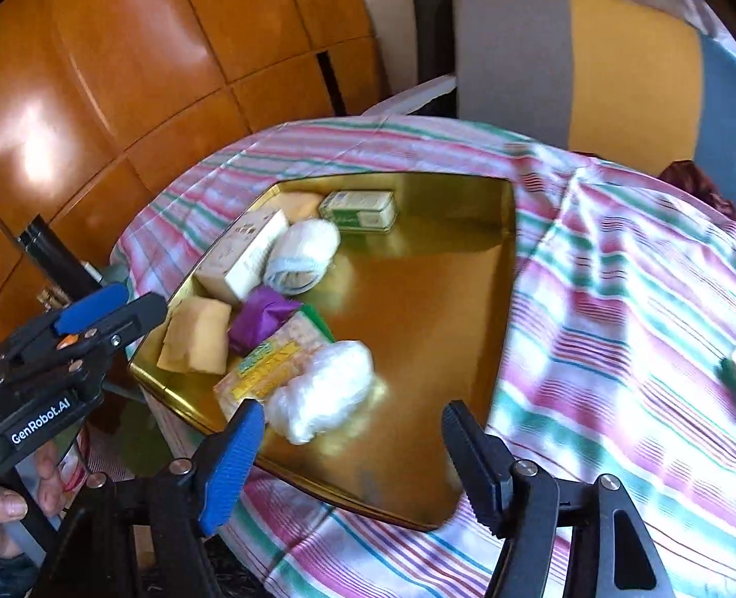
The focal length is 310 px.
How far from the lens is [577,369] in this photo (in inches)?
7.09

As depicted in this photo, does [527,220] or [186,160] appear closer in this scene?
[527,220]

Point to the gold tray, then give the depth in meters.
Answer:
(435, 290), 0.256 meters

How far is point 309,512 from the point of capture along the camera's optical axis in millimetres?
158

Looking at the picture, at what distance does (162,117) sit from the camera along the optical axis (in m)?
0.63

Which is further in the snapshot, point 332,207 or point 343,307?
point 332,207

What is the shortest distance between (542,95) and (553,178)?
0.61m

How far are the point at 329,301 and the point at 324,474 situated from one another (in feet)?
0.48

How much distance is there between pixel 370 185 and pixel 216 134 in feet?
2.55

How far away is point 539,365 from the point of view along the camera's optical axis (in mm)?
195

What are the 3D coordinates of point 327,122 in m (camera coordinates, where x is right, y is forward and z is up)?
(-0.082, 0.598, 0.383)

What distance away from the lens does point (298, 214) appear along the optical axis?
1.042 ft

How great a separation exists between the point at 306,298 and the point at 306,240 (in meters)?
0.05

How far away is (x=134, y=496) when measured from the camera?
2.16 inches

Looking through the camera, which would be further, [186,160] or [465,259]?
[186,160]

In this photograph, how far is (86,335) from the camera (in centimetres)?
9.5

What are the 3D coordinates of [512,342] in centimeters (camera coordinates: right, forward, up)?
(10.3, 20.6, -2.9)

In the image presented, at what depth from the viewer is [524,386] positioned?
188 millimetres
